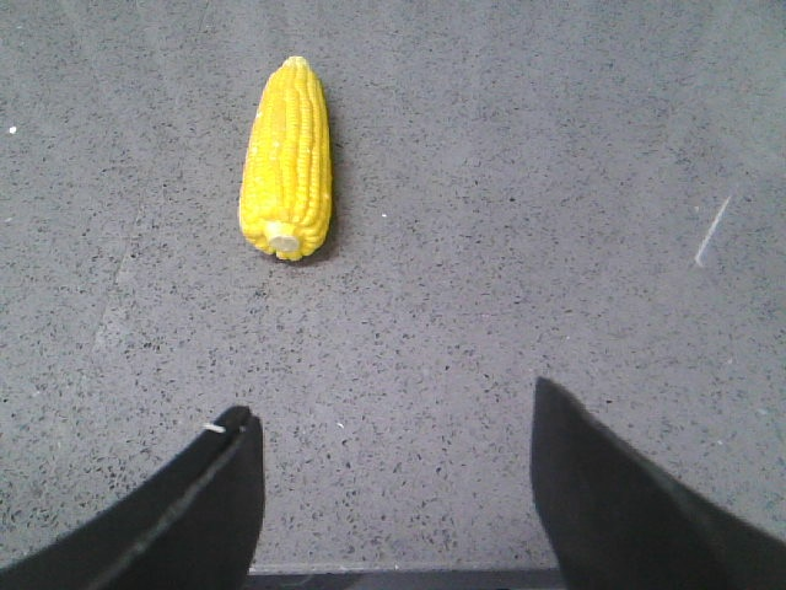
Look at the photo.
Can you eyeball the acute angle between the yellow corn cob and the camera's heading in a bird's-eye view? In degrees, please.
3
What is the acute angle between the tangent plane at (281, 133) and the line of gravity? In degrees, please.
84
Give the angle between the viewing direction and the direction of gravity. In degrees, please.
36
